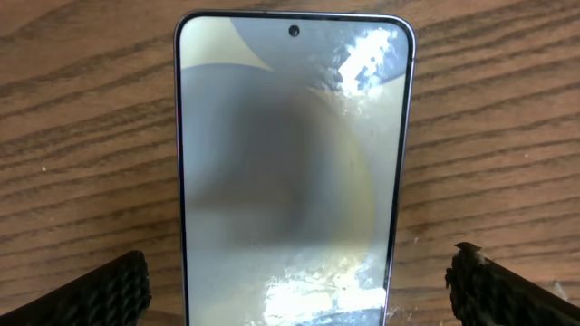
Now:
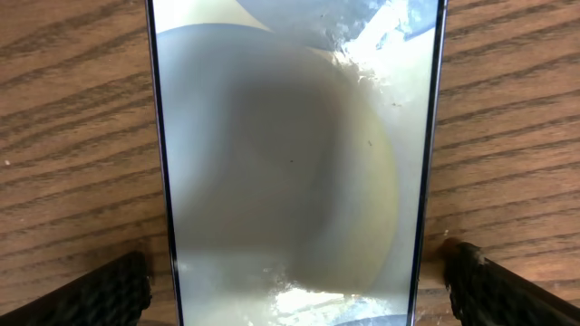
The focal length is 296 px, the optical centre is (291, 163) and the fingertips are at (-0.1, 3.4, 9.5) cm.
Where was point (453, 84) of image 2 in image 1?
[421, 117]
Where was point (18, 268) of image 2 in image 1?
[44, 261]
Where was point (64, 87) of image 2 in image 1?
[98, 107]
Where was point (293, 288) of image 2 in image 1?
[284, 284]
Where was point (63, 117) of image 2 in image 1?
[96, 132]
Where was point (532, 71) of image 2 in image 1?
[484, 110]
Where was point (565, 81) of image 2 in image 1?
[510, 118]
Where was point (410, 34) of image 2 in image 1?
[386, 79]
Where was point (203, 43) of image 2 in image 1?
[218, 77]
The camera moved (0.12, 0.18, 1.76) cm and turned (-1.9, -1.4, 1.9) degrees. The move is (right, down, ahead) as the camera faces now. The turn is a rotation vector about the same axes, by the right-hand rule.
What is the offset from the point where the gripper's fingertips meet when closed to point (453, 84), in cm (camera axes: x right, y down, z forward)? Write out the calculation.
In image 1: (421, 117)
Lens distortion: small
Without the rotation = (421, 117) rotated by (1.9, 1.4, -1.9) degrees = (429, 102)
Parallax in x = 429 - 453 = -24 px
Pixels from centre = 429 - 291 = 138 px
Depth = (focal length * move right - pixels from centre * move ahead) / parallax = (296 * 0.12 - 138 * 1.76) / (-24) = (35.52 - 242.88) / (-24) = -207.36 / (-24) = 8.6 cm
Right of the camera = (x - centre x) * depth / focal length = (453 - 291) * 8.6 / 296 = 4.7 cm
Down from the camera = (y - centre y) * depth / focal length = (84 - 163) * 8.6 / 296 = -2.3 cm
Offset = (right, down, depth) - fingertips = (4.7, -2.3, 8.6) - (-0.1, 3.4, 9.5) = (4.8, -5.7, -0.9) cm
Between the fingers? no
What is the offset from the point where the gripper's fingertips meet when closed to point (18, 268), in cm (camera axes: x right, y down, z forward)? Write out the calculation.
In image 1: (44, 261)
Lens distortion: small
Without the rotation = (44, 261) rotated by (1.9, 1.4, -1.9) degrees = (62, 256)
Parallax in x = 62 - 18 = 44 px
Pixels from centre = 62 - 291 = -229 px
Depth = (focal length * move right - pixels from centre * move ahead) / parallax = (296 * 0.12 - (-229) * 1.76) / 44 = (35.52 - (-403.04)) / 44 = 438.56 / 44 = 10.0 cm
Right of the camera = (x - centre x) * depth / focal length = (18 - 291) * 10.0 / 296 = -9.2 cm
Down from the camera = (y - centre y) * depth / focal length = (268 - 163) * 10.0 / 296 = 3.5 cm
Offset = (right, down, depth) - fingertips = (-9.2, 3.5, 10.0) - (-0.1, 3.4, 9.5) = (-9.1, 0.1, 0.5) cm
Between the fingers? no
